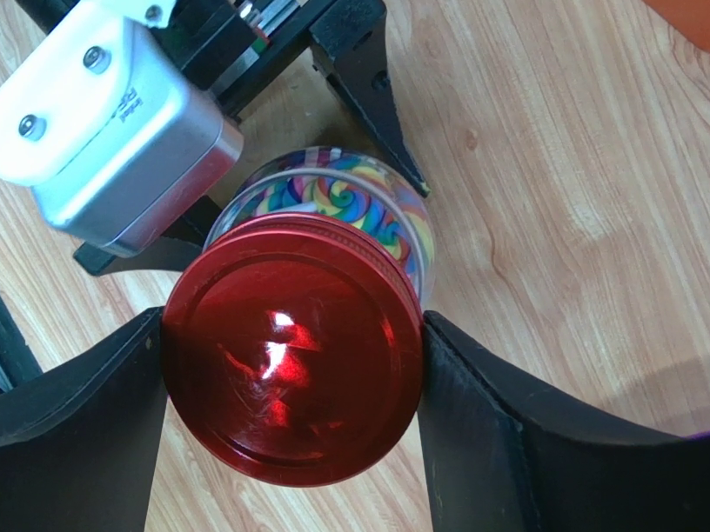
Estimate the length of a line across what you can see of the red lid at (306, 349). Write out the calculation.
True size ≈ 6.0 cm
Opposite edges: (162, 349), (421, 349)
Apparent size = 421 − 162 = 259 px
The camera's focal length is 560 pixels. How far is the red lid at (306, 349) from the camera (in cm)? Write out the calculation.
Distance from the camera = focal length × true size / apparent size = 560 × 6.0 / 259 = 13.0 cm
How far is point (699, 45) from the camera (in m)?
0.24
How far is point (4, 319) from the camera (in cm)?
33.4
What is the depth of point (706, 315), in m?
0.26
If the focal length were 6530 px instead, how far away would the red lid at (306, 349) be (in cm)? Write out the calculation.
Distance from the camera = focal length × true size / apparent size = 6530 × 6.0 / 259 = 151.3 cm
